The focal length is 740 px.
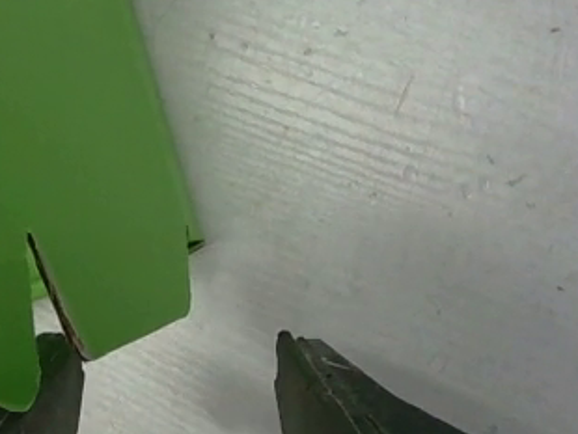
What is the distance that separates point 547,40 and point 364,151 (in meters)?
0.05

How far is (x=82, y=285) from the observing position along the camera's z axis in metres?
0.12

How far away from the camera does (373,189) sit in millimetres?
200

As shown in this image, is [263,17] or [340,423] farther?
[263,17]

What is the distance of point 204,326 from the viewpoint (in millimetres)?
205

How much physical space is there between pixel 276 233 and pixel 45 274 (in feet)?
0.34

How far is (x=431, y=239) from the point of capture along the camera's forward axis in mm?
198

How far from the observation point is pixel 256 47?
8.01 inches

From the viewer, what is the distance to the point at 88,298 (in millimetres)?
115

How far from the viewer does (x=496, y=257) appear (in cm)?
19.6

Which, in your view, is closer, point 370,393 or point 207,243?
point 370,393

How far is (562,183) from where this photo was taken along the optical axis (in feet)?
0.64

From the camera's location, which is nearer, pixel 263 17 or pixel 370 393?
pixel 370 393

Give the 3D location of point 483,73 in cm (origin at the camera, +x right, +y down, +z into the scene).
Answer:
(4.9, -3.6, 19.6)

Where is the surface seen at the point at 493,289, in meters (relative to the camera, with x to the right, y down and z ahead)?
(0.051, 0.019, 0.196)

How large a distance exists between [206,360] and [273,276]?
1.20 inches

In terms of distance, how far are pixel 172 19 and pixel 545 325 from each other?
0.420ft

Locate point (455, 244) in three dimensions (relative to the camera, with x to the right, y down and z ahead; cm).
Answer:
(4.2, 0.7, 19.7)

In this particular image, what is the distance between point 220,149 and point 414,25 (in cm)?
6.0

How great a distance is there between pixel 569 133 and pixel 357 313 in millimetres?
70

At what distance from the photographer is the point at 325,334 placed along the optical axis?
0.20 meters
